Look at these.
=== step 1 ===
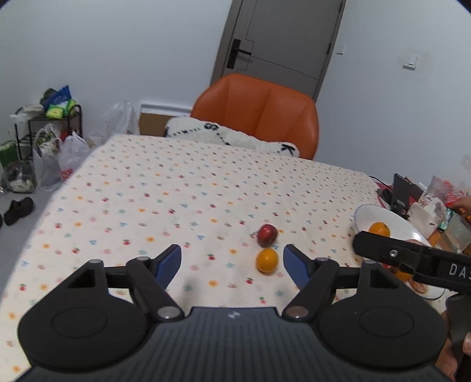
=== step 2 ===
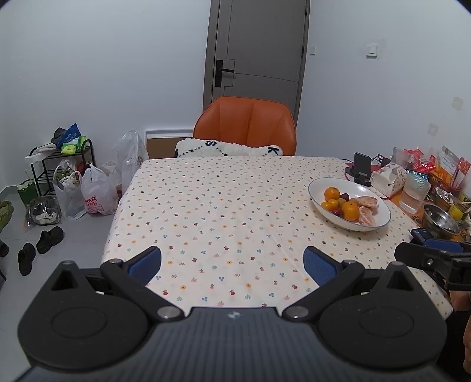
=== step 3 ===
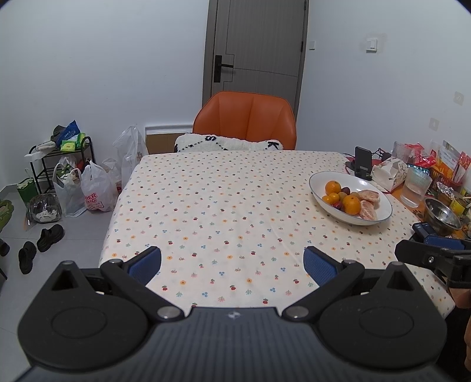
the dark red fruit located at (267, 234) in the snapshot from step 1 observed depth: 245 millimeters.
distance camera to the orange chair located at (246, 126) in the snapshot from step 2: 1031 millimeters.
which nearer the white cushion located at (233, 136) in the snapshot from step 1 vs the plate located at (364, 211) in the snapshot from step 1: The plate.
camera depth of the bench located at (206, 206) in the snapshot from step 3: 432 millimeters.
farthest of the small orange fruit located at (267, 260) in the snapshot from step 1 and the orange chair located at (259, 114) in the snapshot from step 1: The orange chair.
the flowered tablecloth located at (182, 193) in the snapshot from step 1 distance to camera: 301 millimeters.
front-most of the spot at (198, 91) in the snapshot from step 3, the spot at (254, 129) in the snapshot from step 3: The spot at (254, 129) in the snapshot from step 3.
